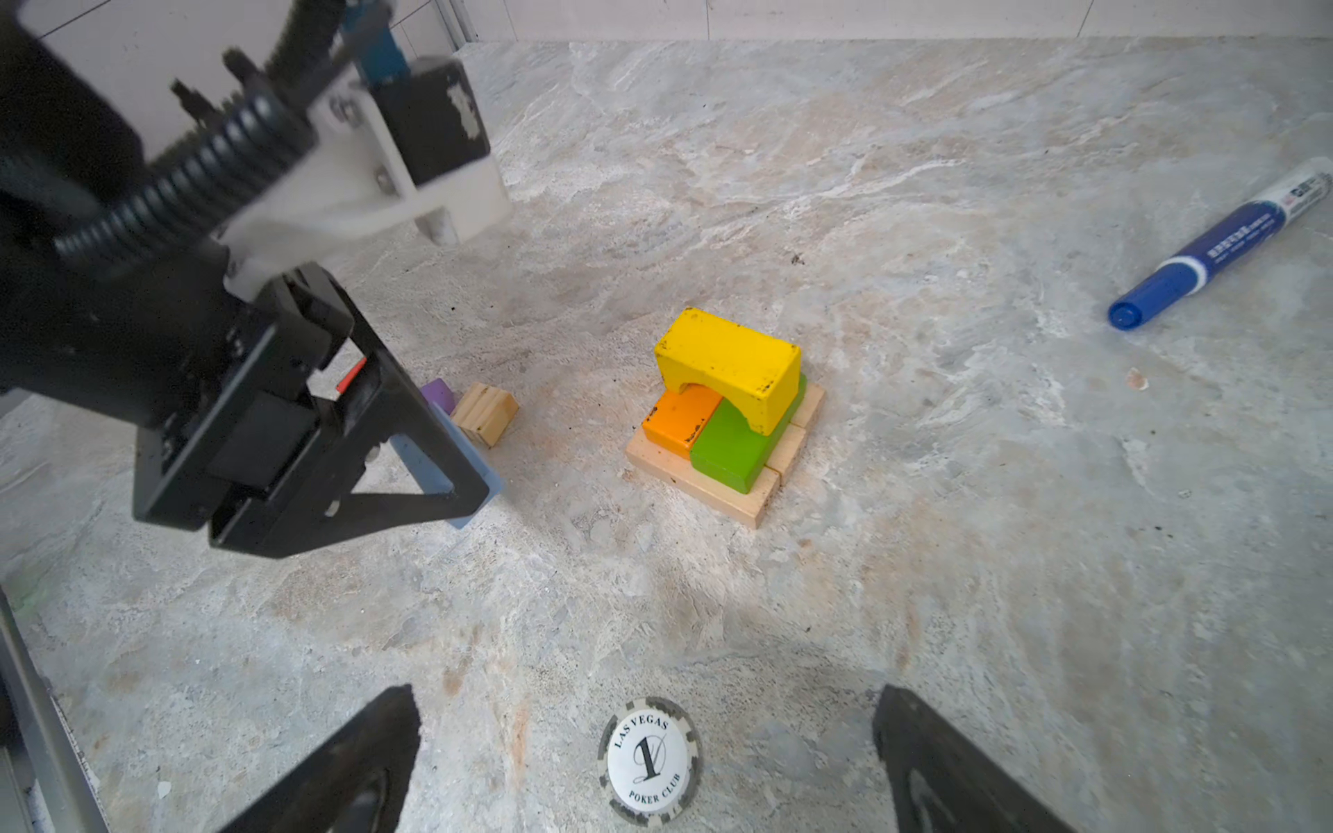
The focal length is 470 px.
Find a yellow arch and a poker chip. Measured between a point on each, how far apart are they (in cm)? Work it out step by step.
Yellow arch: at (715, 354), depth ≈ 20.2 cm
Poker chip: at (650, 738), depth ≈ 18.6 cm
Gap across the image ≈ 14.8 cm
Depth gap = 20.2 - 18.6 = 1.6 cm
Total distance = sqrt(gap across the image^2 + depth gap^2) = sqrt(14.8^2 + 1.6^2) = 14.9 cm
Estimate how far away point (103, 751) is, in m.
0.24
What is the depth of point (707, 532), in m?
0.23
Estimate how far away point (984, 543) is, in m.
0.20
